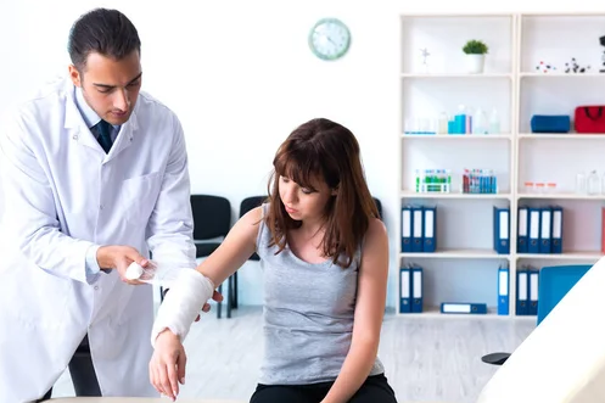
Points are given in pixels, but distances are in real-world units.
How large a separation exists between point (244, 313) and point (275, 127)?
3.61 feet

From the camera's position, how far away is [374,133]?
532cm

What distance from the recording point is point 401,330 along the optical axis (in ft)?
16.1

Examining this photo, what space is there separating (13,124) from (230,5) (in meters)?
3.38

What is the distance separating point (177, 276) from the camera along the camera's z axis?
2078 mm

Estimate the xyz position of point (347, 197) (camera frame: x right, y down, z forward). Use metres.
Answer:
(0.10, -0.01, 2.04)

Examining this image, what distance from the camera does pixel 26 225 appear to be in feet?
6.83

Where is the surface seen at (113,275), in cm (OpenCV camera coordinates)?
(-44, 17, 216)

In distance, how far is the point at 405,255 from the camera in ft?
16.9

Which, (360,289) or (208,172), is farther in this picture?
(208,172)

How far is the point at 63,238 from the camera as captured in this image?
205cm

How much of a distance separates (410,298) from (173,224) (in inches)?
125

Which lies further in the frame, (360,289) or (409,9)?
(409,9)

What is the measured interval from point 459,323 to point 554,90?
1428 millimetres

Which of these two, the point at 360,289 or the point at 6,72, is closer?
the point at 360,289

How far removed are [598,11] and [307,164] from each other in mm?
3470

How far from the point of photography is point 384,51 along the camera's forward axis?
17.3ft

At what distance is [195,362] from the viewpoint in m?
4.32

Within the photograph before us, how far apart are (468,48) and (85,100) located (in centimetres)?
333

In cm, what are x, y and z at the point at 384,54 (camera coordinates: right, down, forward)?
(47, -84, 527)

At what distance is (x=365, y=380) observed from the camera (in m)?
2.02
